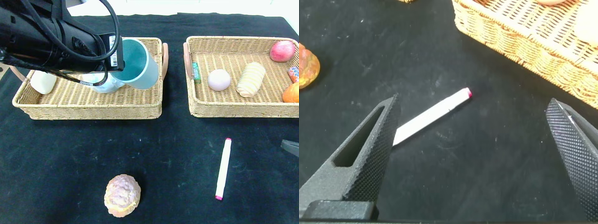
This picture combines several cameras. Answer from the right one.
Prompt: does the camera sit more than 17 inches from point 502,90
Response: no

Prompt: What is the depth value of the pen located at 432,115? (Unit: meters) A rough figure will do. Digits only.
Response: 0.28

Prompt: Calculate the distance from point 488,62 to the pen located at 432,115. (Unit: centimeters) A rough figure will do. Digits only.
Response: 11

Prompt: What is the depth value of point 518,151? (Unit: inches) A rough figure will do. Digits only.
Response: 10

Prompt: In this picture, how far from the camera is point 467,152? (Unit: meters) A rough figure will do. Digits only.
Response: 0.26

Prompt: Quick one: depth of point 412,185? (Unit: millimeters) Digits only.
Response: 266

